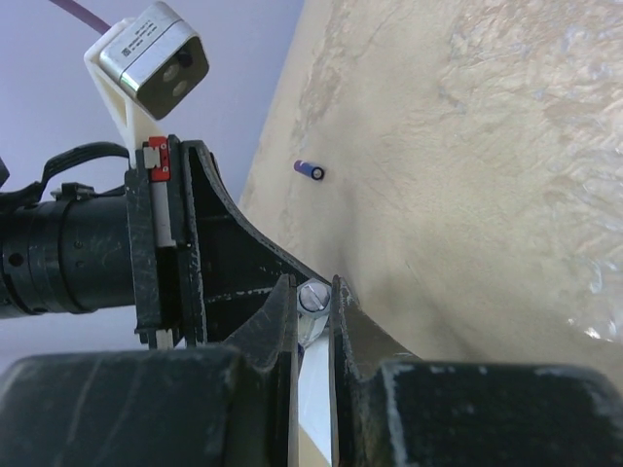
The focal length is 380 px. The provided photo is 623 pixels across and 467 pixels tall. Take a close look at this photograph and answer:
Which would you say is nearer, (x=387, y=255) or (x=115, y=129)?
(x=387, y=255)

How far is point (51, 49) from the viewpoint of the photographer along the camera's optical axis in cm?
40.0

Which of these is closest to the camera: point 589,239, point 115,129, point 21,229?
point 589,239

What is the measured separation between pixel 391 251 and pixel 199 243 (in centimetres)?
9.5

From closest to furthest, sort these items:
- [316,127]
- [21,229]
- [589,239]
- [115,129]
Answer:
[589,239] → [21,229] → [316,127] → [115,129]

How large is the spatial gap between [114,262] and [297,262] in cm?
8.6

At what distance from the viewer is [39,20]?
0.386 meters

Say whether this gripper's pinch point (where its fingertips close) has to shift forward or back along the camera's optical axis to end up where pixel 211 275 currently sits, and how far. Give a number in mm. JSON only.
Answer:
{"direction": "forward", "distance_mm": 36}

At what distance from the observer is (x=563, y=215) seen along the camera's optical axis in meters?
0.120

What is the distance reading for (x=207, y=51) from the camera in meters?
0.439

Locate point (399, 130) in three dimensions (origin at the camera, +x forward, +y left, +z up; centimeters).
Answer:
(20.9, -4.4, 6.0)

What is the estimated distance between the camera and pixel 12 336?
56.1cm

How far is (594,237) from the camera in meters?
0.110

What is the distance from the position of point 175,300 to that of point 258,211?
254mm

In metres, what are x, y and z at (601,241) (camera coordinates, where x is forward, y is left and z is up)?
(0.108, -0.081, -0.001)

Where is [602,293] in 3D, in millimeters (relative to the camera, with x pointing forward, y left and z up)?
(105, -79, -15)

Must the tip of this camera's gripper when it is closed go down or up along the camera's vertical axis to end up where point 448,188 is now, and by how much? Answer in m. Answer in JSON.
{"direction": "up", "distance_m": 0.040}

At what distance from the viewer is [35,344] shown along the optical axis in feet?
1.904

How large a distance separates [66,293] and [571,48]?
0.223 m

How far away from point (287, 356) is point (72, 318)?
629 millimetres

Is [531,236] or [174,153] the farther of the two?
[174,153]

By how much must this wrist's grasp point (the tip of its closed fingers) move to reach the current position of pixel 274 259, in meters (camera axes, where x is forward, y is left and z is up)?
(0.044, 0.021, 0.008)

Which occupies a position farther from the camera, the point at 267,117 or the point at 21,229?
the point at 267,117

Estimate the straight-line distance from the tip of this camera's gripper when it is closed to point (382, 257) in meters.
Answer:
0.063

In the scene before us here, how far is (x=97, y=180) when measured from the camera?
0.474m

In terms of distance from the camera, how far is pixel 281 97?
426mm

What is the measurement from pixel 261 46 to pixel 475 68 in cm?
35.3
